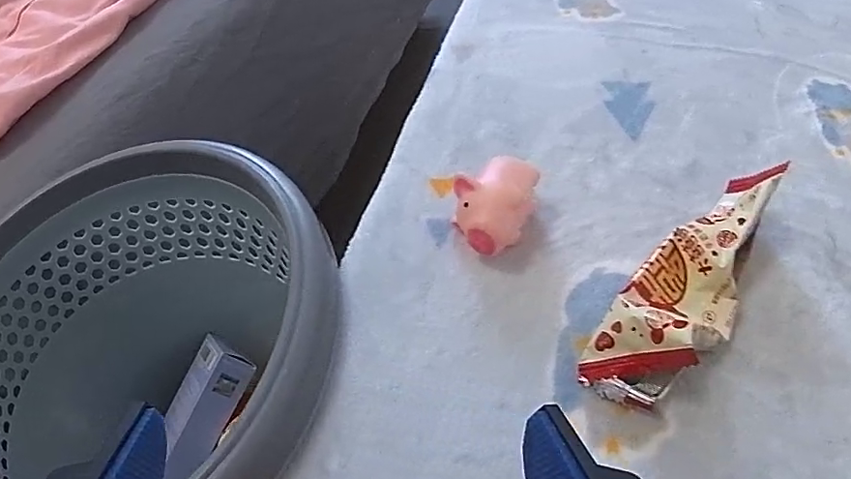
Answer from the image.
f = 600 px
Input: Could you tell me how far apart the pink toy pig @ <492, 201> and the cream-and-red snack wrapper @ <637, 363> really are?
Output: Around 8.9 centimetres, point to point.
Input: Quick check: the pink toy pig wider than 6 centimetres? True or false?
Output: False.
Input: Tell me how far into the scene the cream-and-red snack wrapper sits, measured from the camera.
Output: Close to 19.0 centimetres.
